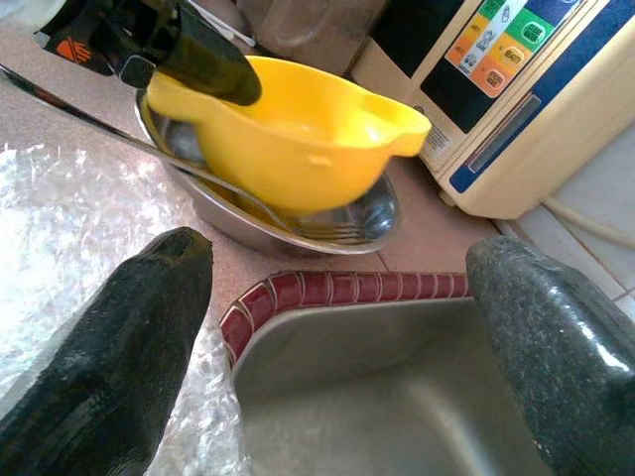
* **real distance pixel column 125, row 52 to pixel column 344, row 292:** 15.7 centimeters
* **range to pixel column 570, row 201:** 41.3 centimeters
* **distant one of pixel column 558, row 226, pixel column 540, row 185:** Pixel column 558, row 226
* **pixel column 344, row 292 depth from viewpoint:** 22.8 centimeters
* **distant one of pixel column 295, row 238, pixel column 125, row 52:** Pixel column 295, row 238
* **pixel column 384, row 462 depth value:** 34.0 centimeters
